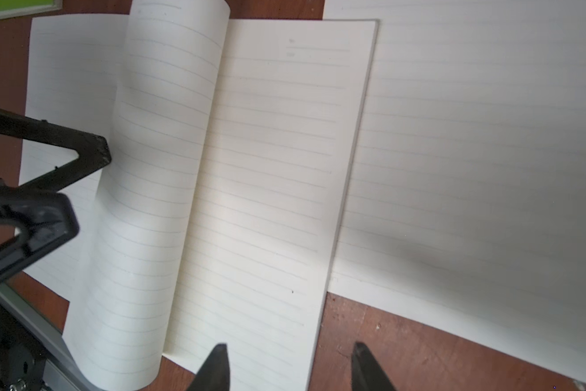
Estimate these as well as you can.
Q: side-to-side offset of the page at pixel 116,323 from fingertips
A: left by 10 cm
Q: How much reach is still needed along the approach axis to get level with the page at pixel 116,323?
A: about 5 cm
